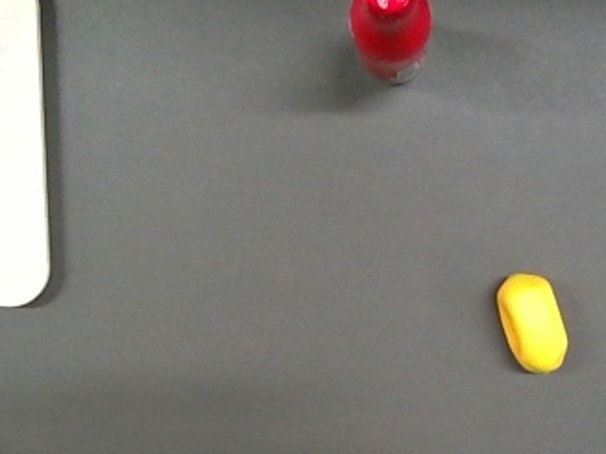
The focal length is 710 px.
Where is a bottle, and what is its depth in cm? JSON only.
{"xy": [392, 10], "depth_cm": 38.8}
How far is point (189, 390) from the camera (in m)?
0.603
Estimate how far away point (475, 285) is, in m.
0.585
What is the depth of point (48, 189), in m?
0.569
